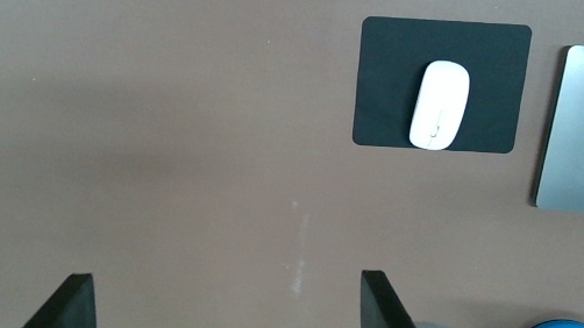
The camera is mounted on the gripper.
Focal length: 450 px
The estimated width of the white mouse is 56 mm.
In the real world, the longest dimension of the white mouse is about 110 mm.
